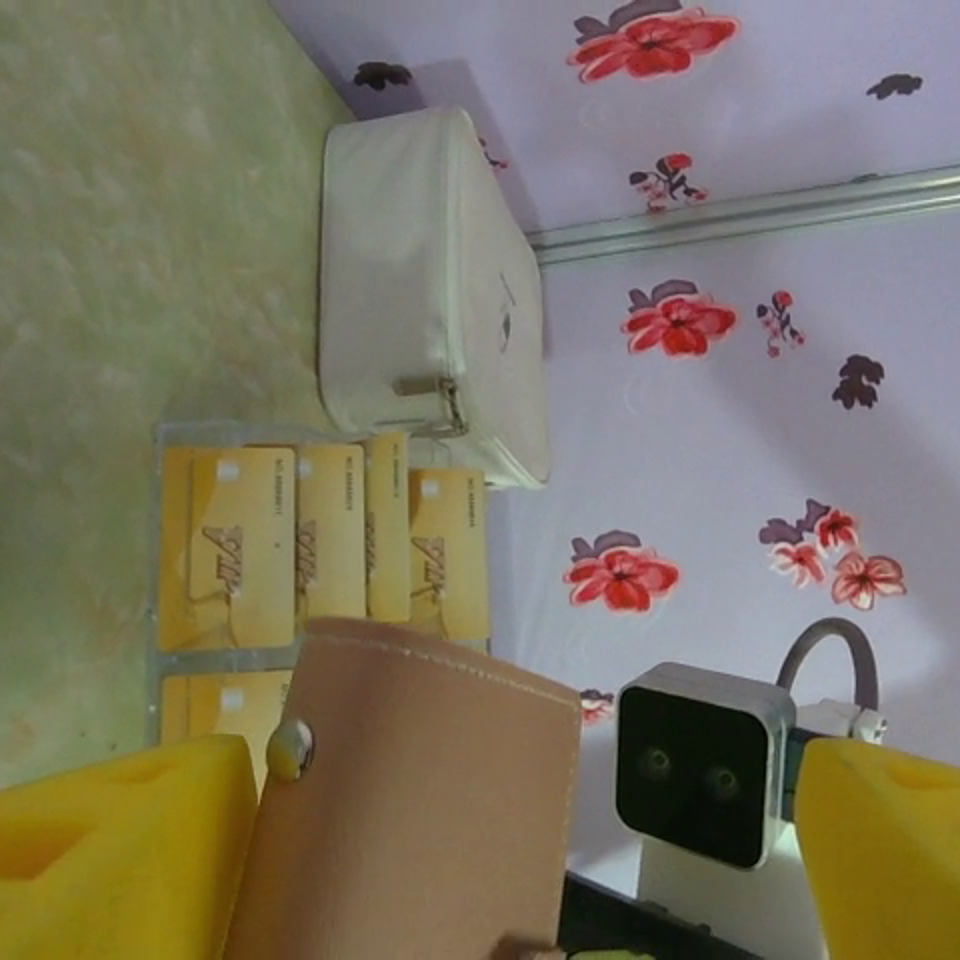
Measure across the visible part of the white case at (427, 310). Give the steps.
Real span ≈ 21.5 cm
Edges: (417, 113), (435, 437)
Span in the image = sqrt((435 - 417)^2 + (437 - 113)^2) = 324 px
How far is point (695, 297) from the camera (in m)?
0.848
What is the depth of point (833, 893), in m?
0.082
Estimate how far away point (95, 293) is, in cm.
30.8
